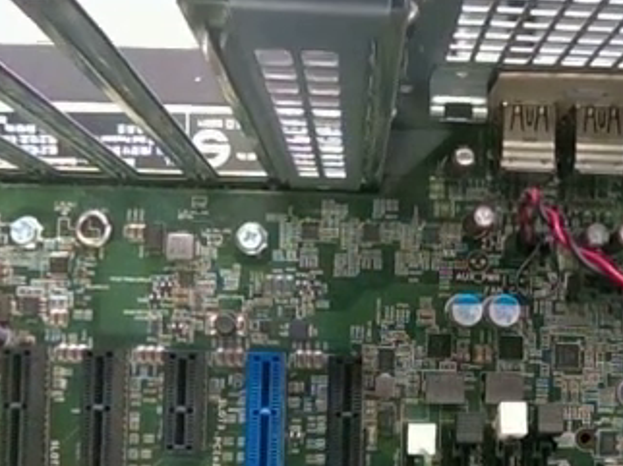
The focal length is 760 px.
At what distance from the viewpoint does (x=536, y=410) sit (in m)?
0.18

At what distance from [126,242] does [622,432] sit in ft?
0.46

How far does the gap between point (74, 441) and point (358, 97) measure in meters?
0.12

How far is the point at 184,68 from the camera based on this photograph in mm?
124

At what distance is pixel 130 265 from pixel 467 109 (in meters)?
0.10

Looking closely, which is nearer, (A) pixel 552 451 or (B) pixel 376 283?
(A) pixel 552 451

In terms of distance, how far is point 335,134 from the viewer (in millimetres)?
153

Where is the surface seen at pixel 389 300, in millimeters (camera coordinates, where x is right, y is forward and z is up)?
(21, 201, -18)

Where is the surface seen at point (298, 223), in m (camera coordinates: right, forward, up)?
(-0.003, 0.205, 0.002)

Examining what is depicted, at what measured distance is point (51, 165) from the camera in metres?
0.20

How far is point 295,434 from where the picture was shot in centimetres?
19.7

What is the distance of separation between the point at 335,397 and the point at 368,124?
0.08 m

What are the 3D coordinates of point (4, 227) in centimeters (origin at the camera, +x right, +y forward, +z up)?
(-8.0, 20.9, 0.1)

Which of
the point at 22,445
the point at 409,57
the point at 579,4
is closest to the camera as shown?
the point at 579,4

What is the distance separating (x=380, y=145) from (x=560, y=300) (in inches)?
2.80

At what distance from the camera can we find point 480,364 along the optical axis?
0.644 ft

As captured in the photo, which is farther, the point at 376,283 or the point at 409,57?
the point at 376,283

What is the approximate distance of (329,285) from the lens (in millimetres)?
202

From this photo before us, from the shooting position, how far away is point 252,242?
8.05 inches

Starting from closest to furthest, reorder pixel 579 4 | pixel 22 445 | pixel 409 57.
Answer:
pixel 579 4
pixel 409 57
pixel 22 445

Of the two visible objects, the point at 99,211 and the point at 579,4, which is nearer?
the point at 579,4

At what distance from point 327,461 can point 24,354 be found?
82mm

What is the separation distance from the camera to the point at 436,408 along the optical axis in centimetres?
19.5
